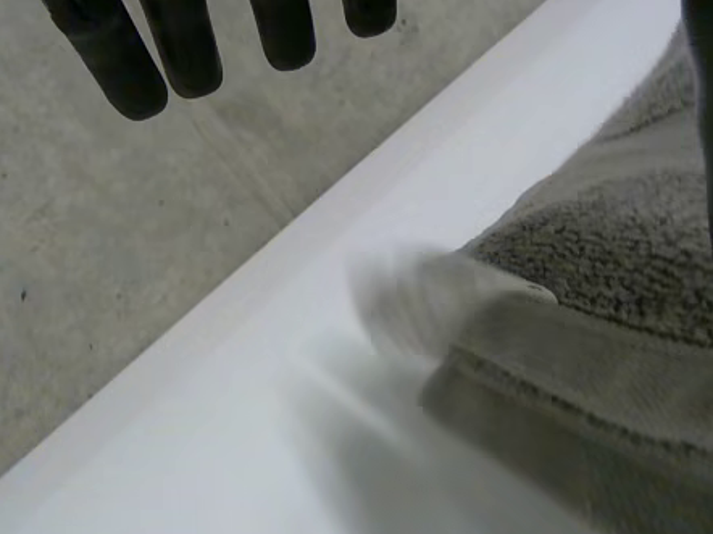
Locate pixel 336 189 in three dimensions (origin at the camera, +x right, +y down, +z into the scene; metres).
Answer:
(-0.018, -0.072, 0.580)

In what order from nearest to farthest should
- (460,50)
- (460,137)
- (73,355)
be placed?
1. (460,137)
2. (73,355)
3. (460,50)

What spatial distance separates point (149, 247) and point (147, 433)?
0.721 feet

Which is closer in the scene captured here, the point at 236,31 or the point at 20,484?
the point at 20,484

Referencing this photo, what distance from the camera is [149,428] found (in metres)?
0.374

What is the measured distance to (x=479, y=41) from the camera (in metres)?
0.644

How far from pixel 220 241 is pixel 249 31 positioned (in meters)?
0.191

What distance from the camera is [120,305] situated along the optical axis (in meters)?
0.548

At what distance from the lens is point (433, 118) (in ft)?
1.826

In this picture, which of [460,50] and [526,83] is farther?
[460,50]

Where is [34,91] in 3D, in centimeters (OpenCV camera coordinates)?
(-25.9, -14.2, 50.6)

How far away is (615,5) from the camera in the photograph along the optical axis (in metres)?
0.464

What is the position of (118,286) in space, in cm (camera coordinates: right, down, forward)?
(-20.2, 1.6, 54.5)

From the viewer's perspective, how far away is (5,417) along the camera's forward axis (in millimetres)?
524

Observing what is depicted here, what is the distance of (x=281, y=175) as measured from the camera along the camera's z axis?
58.6cm

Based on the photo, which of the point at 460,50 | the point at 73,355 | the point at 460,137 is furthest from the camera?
the point at 460,50

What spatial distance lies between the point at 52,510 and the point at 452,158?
0.319 m

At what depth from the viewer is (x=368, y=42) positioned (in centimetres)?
60.3

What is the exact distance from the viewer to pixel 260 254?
568mm

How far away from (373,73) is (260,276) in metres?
0.241

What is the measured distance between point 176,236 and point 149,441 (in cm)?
24.0

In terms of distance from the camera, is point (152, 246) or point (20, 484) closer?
point (20, 484)

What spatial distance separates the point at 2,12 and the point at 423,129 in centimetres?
35.1
